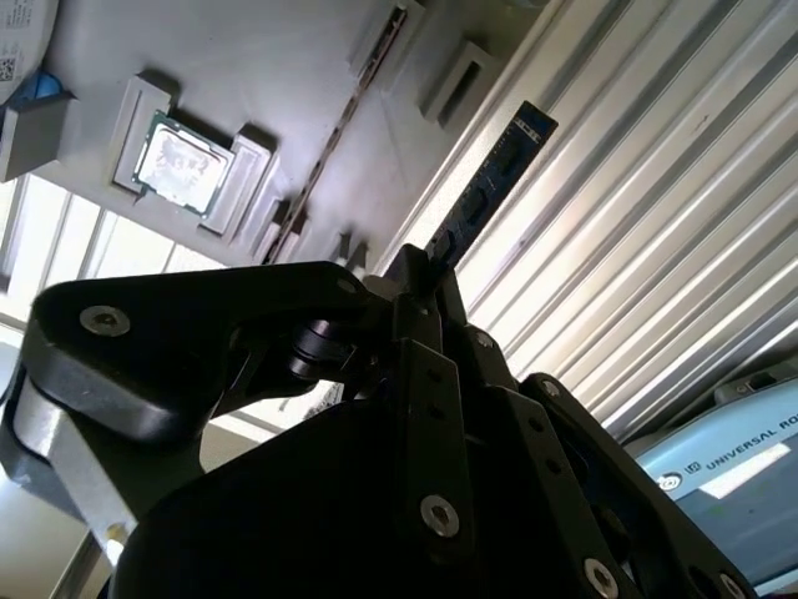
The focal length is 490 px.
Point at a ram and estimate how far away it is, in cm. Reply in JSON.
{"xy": [493, 187], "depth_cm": 12.6}
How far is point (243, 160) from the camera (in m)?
0.227
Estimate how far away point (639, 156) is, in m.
0.246
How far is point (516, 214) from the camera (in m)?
0.261
